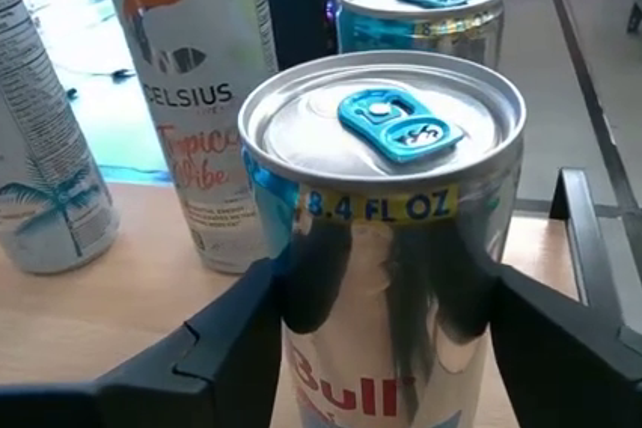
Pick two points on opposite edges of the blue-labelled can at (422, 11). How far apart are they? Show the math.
Actual size ≈ 4.9 cm
Opposite edges: (338, 3), (501, 20)
Size in pixels = √((501 - 338)² + (20 - 3)²) = 164 px
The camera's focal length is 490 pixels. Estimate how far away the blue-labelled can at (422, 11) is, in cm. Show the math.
Depth = focal length × actual size / size in pixels = 490 × 4.9 / 164 = 14.6 cm
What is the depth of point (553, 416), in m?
0.079
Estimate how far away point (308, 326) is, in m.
0.095
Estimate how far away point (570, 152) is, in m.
2.135
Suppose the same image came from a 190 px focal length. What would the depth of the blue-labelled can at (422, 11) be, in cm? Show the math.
Depth = focal length × actual size / size in pixels = 190 × 4.9 / 164 = 5.7 cm
